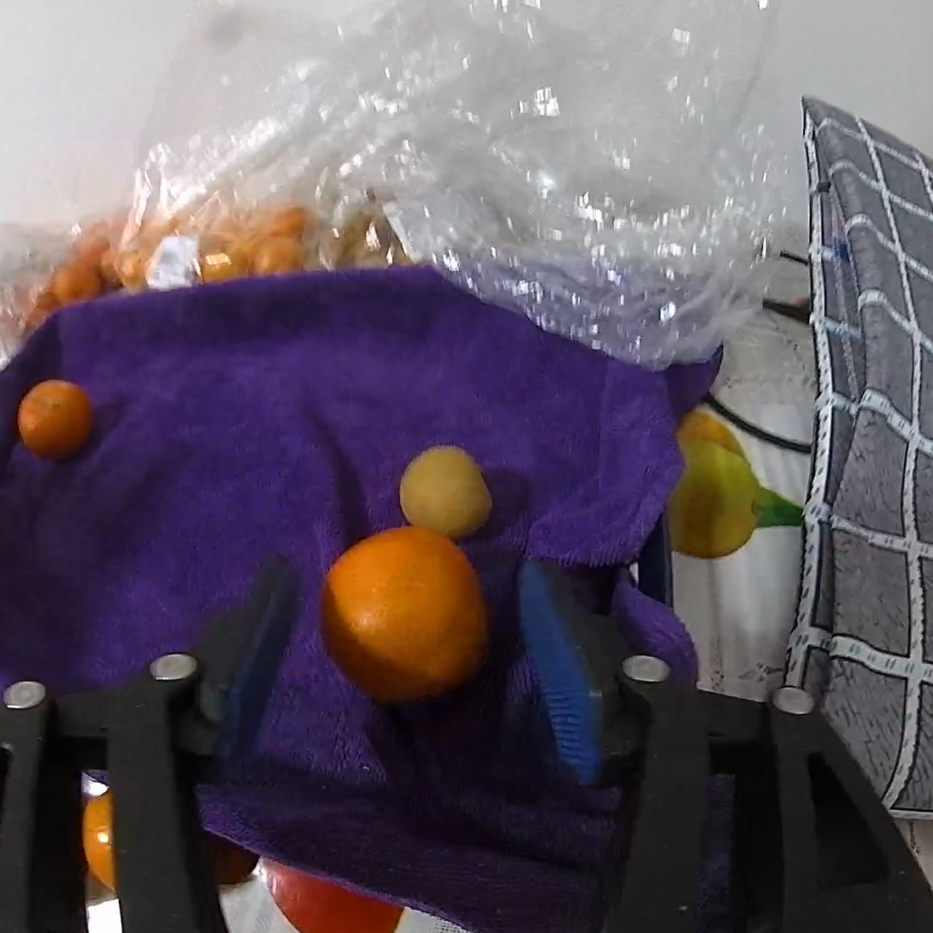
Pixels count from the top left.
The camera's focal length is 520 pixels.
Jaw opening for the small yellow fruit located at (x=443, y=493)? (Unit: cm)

2.5 centimeters

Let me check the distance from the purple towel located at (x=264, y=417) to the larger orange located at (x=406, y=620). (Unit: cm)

13.8 centimeters

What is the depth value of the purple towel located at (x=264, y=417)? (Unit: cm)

21.3 centimeters

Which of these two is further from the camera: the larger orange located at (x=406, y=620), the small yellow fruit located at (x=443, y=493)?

The small yellow fruit

